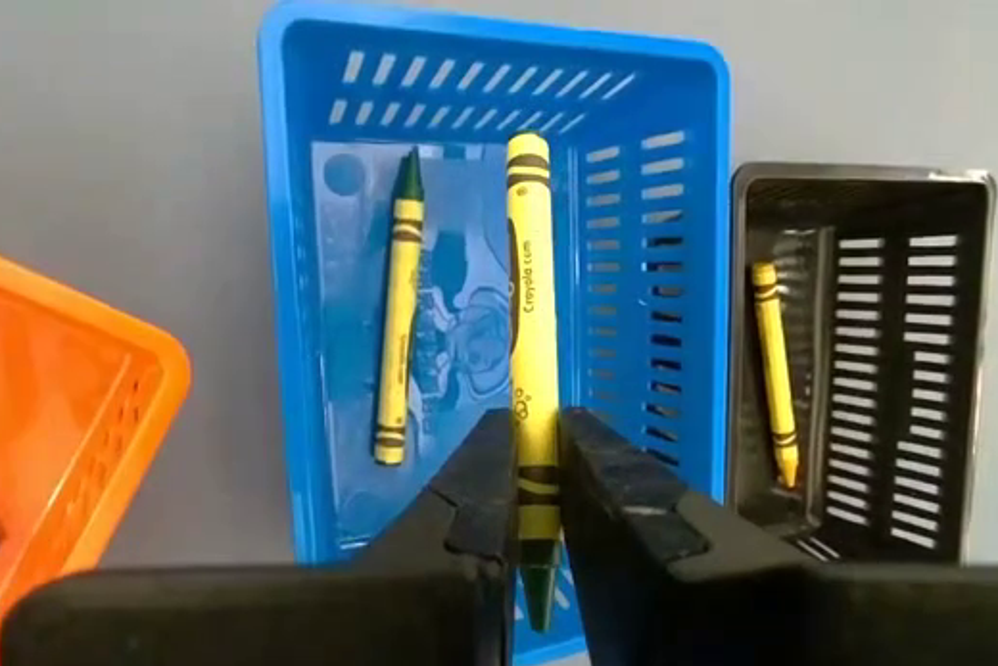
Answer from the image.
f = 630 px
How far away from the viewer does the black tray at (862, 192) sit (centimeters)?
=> 20.0 cm
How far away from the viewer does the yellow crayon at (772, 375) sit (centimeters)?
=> 24.0 cm
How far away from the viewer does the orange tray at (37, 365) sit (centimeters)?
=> 15.7 cm
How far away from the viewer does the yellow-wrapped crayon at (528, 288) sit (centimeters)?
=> 11.0 cm
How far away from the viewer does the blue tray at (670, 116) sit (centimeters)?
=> 16.8 cm
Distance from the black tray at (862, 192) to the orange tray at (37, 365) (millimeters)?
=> 244 mm
